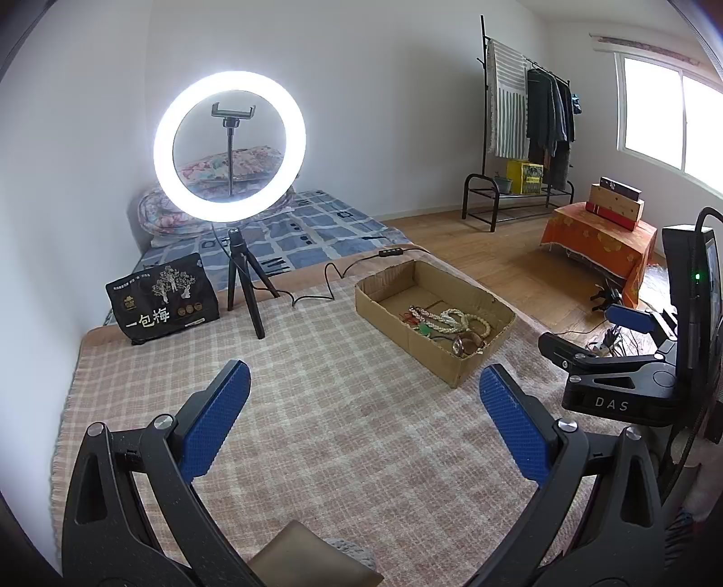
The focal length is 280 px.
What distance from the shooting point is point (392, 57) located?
1.429 m

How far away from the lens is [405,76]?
1.537 m

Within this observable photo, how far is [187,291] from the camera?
48.3 centimetres

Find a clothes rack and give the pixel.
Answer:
[484, 113]

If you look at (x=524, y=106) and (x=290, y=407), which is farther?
(x=524, y=106)

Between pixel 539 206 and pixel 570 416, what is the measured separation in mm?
2914

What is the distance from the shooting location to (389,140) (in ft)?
5.722

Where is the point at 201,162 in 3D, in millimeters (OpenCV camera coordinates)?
(-682, -518, 963)

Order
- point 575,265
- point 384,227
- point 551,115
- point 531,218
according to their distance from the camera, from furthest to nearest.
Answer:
1. point 531,218
2. point 551,115
3. point 575,265
4. point 384,227

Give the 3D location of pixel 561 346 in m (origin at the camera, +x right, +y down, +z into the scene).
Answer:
(0.138, 0.043, 0.154)

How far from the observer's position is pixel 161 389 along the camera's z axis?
357 mm

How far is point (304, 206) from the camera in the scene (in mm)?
1341

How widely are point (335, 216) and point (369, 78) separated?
111.0 centimetres

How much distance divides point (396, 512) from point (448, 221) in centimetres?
203.2

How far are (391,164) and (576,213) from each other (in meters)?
1.320

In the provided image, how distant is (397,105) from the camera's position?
64.39 inches

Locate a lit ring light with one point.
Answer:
(229, 147)

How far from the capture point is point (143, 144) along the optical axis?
3.322 feet

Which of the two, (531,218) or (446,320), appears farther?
(531,218)

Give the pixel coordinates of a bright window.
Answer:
(668, 118)
